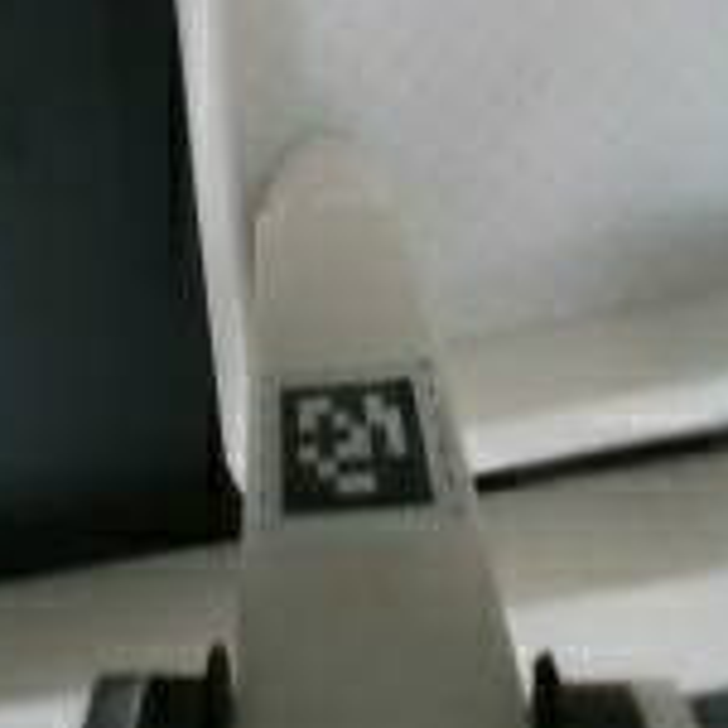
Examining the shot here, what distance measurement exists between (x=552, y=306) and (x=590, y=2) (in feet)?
0.140

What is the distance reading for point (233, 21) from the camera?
17.1 cm

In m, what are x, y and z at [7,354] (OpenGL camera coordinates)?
(-0.089, 0.001, -0.187)

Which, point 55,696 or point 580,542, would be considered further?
point 580,542

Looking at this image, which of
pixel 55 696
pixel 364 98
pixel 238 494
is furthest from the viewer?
pixel 238 494

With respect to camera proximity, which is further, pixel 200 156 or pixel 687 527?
pixel 687 527

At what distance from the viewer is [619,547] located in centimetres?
19.0

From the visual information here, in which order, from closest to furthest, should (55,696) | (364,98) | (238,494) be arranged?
1. (55,696)
2. (364,98)
3. (238,494)

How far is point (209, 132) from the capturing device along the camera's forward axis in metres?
0.151

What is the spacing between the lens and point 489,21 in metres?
0.176

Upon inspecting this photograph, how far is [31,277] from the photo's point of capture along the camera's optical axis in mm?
183

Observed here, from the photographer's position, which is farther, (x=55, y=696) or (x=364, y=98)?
(x=364, y=98)

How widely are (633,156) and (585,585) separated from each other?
0.059 metres

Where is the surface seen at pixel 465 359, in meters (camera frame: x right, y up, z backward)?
(0.026, 0.001, -0.194)

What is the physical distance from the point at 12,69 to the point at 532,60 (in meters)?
0.120

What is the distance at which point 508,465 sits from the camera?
18.9cm

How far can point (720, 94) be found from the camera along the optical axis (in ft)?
0.608

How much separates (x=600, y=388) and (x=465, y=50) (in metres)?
0.057

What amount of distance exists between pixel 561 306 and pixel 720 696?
0.093 m

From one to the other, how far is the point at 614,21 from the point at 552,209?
2.8 cm

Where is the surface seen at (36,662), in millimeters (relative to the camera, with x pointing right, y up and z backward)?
(-61, -31, -140)

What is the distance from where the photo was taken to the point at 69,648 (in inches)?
5.56

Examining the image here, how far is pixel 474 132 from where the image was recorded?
18.2 cm
